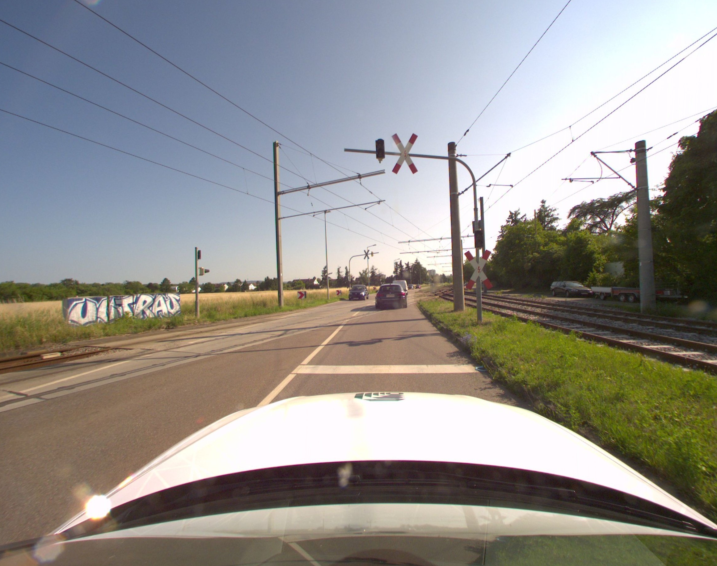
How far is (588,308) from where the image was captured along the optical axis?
14426 millimetres

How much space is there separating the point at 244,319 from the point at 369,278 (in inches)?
1590

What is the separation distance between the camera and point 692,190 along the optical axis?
15604 millimetres

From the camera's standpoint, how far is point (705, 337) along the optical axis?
6.73 meters

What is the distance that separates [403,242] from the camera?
4145cm

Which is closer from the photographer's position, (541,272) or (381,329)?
(381,329)

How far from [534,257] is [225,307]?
37502mm

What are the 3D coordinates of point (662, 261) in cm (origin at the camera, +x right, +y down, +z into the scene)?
(1910, -136, 1771)

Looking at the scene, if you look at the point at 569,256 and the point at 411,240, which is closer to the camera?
the point at 569,256

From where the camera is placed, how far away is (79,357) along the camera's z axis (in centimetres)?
767

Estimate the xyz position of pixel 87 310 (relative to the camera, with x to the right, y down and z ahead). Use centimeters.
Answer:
(-1003, 99, 1178)

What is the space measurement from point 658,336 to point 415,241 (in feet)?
114

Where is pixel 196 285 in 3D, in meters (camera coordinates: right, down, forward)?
(-7.03, 0.10, 13.52)

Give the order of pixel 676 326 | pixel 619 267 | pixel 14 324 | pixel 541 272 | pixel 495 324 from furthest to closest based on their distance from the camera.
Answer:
pixel 541 272 > pixel 619 267 > pixel 14 324 > pixel 676 326 > pixel 495 324

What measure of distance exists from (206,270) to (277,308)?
17.4 feet

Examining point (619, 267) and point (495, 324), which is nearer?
point (495, 324)

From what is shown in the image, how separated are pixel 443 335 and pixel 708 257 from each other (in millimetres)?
17221

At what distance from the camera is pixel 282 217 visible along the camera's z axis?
19.3m

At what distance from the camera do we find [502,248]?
141 ft

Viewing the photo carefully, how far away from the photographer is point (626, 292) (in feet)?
59.8

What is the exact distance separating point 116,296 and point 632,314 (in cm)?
2091

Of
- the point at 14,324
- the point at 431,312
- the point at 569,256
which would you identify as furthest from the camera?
the point at 569,256

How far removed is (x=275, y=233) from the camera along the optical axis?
19.3m
